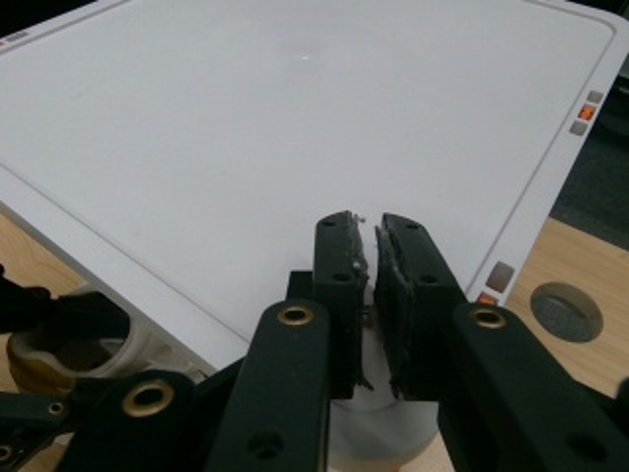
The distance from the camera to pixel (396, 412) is 8 centimeters.
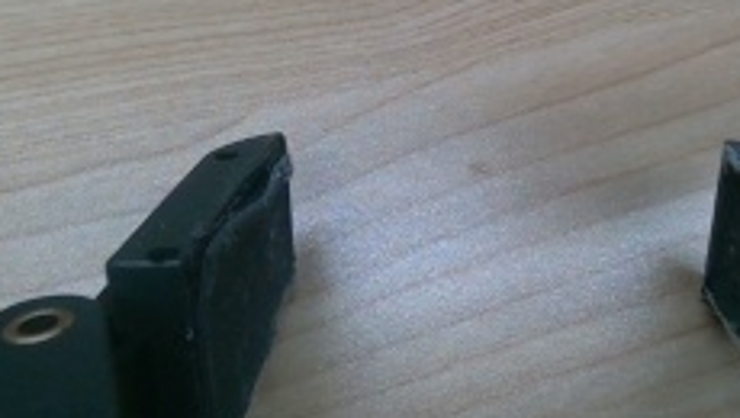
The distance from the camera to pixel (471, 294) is 11 centimeters.
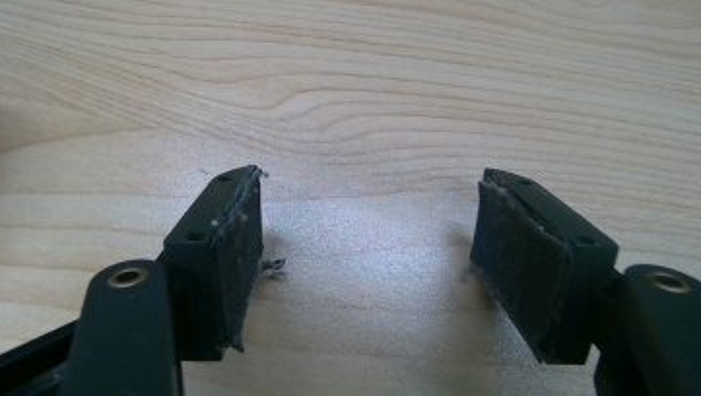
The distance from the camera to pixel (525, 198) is 8 centimeters.
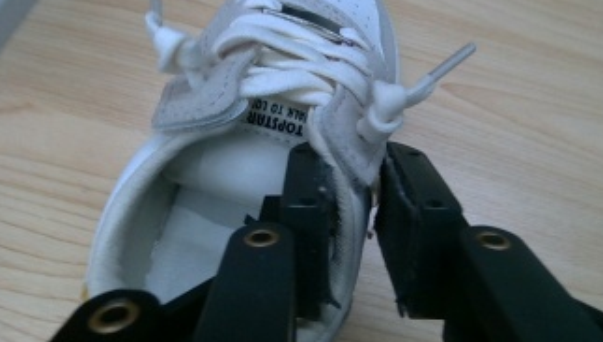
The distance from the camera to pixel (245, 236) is 7 centimeters.
